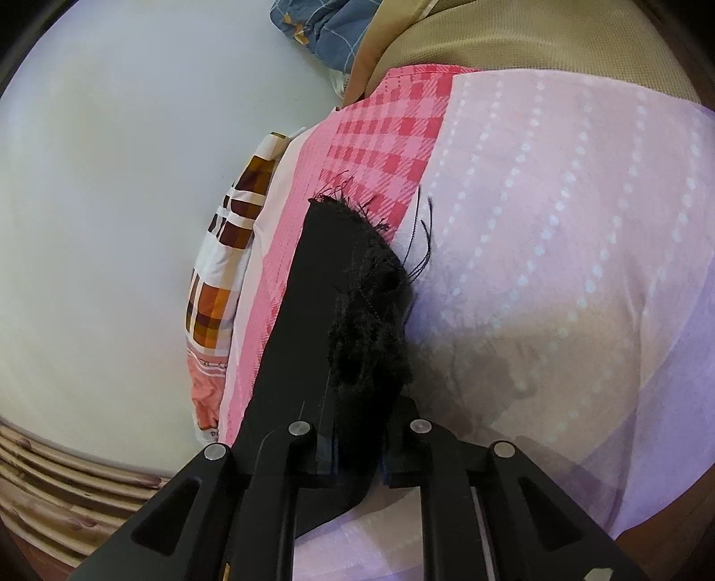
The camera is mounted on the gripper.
(1) Taking depth into account, what's the distance between the surface at <484, 146> and the surface at <497, 105>? No need to be exact.
Solution: 20 millimetres
(2) Which is closer to the camera if you compare the surface at <254, 166> and the surface at <497, 105>?
Solution: the surface at <497, 105>
(3) How far off is the surface at <507, 110> from the surface at <286, 234>? No need to be exact.
Solution: 282 millimetres
(4) am i right that the surface at <286, 234> is further from camera than the surface at <484, 146>
Answer yes or no.
Solution: yes
(5) Give me the range from the camera to the surface at <507, 110>. No need to be exact.
Solution: 73 millimetres
(6) Check: the surface at <504, 483> nearer than 90 millimetres to camera? Answer yes or no.
Solution: yes
(7) So how far away from us is the surface at <423, 220> in this picture? No need to be exact.
Solution: 114 millimetres
